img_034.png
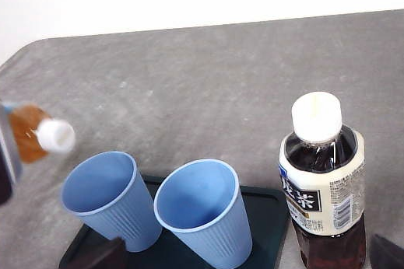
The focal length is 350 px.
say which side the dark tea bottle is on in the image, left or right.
right
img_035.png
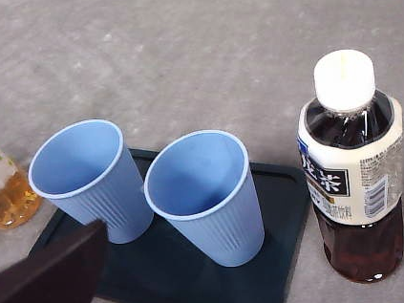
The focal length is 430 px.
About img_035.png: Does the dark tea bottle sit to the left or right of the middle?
right
